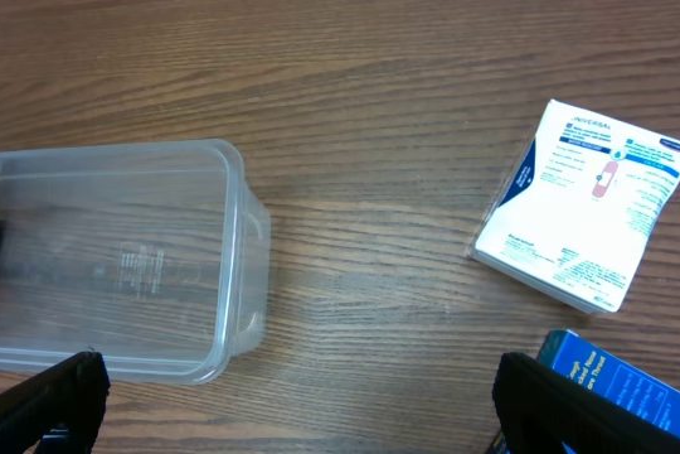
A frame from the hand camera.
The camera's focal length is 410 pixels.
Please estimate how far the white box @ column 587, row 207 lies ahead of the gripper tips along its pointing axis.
146 mm
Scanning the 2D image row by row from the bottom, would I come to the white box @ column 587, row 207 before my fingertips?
no
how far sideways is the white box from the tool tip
right 168 mm
